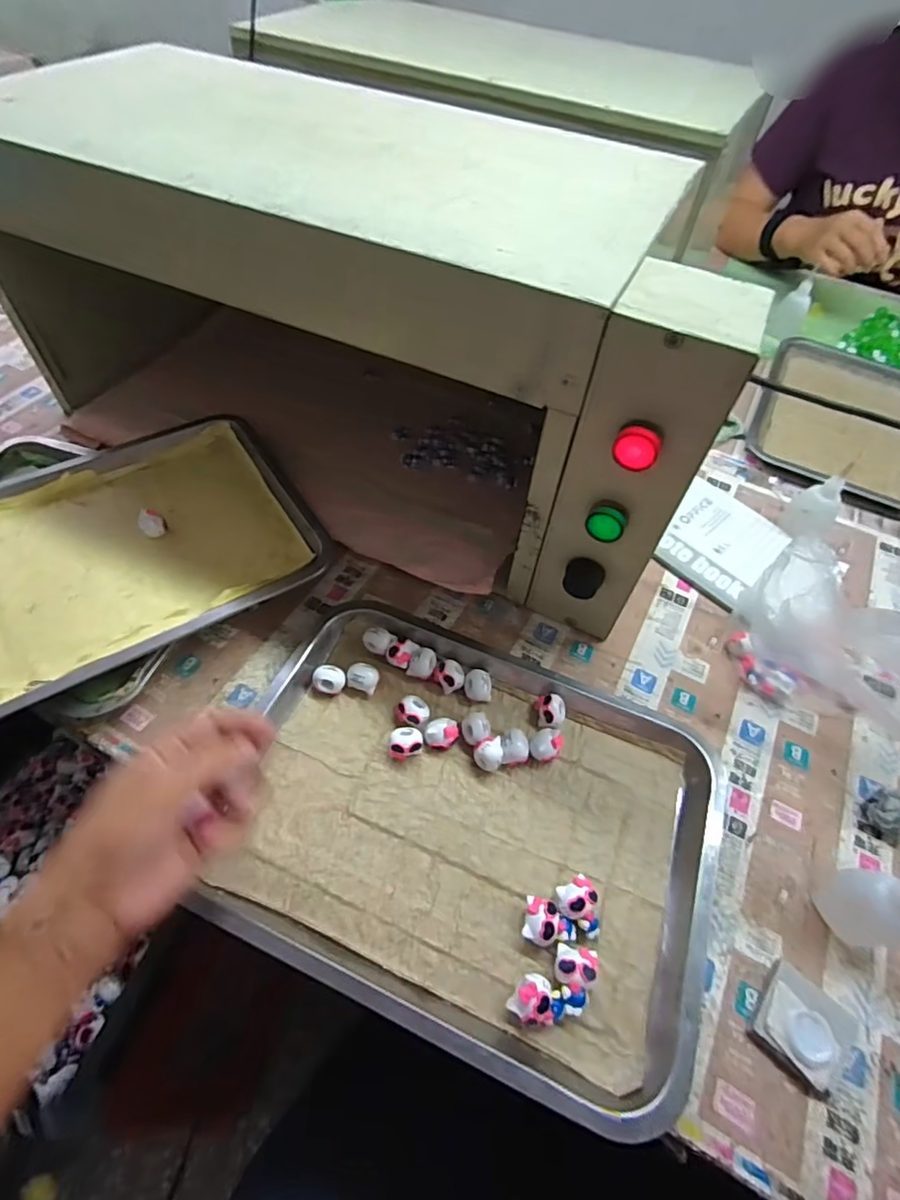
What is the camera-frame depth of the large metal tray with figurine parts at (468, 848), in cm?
40.8
